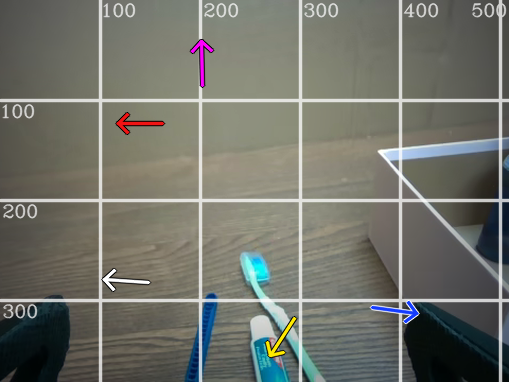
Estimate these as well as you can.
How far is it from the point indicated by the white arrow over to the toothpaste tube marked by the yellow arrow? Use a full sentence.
As the crow flies, the point indicated by the white arrow to the toothpaste tube marked by the yellow arrow is 20.0 centimetres.
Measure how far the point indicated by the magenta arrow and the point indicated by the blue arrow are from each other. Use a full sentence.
The point indicated by the magenta arrow and the point indicated by the blue arrow sit about 51.1 centimetres from each other.
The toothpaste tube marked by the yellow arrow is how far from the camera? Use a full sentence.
In camera coordinates, the toothpaste tube marked by the yellow arrow has a depth of 24.2 centimetres.
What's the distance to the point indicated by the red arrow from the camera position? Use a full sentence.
The distance between the lens and the point indicated by the red arrow is 56.2 centimetres.
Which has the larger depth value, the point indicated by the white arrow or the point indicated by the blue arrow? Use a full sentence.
In terms of distance to the camera, between the point indicated by the white arrow and the point indicated by the blue arrow the larger belongs to the point indicated by the white arrow.
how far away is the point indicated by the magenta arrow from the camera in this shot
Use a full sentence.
The point indicated by the magenta arrow has a depth from the camera of 51.6 centimetres.
